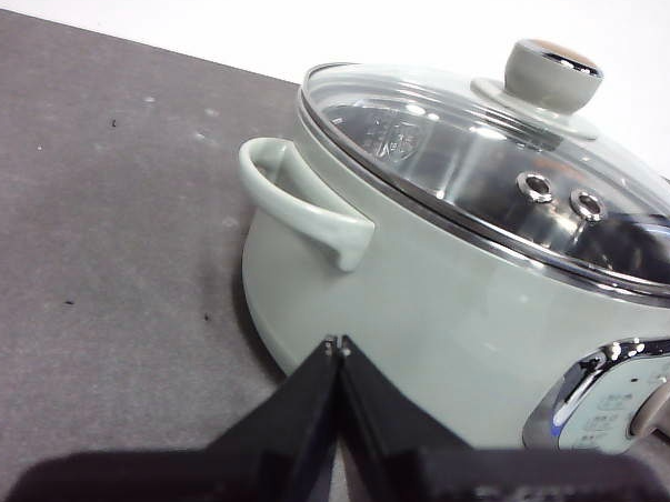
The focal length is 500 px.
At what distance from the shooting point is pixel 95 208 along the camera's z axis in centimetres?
35.1

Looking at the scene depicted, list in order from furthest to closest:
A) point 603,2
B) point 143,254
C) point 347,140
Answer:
point 603,2 → point 143,254 → point 347,140

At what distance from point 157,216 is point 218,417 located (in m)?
0.17

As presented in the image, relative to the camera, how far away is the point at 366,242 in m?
0.20

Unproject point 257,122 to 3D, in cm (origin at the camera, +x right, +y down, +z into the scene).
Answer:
(-8.8, -14.6, 57.5)

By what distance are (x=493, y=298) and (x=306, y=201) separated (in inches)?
3.42

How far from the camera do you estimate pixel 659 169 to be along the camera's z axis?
1041 mm

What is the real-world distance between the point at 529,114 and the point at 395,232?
0.345ft

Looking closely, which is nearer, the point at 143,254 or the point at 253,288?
the point at 253,288

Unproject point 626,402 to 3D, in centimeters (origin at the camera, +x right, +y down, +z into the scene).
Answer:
(12.2, 6.4, 21.3)

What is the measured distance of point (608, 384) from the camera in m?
0.20

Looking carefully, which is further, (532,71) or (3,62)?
(3,62)

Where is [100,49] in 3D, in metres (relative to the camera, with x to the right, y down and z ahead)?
(-0.278, -0.239, 0.603)

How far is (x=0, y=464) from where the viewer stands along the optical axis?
20.0 cm

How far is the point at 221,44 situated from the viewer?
2.359 feet

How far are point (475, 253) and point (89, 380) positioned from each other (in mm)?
189

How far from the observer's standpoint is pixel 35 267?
290mm

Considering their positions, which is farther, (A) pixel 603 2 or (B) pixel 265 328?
(A) pixel 603 2

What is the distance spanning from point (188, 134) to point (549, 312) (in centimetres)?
40.3

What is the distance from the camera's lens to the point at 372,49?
769 millimetres

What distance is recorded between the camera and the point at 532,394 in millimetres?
202

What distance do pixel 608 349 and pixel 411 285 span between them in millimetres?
78

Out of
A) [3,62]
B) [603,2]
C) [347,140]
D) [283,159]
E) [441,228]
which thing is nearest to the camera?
[441,228]
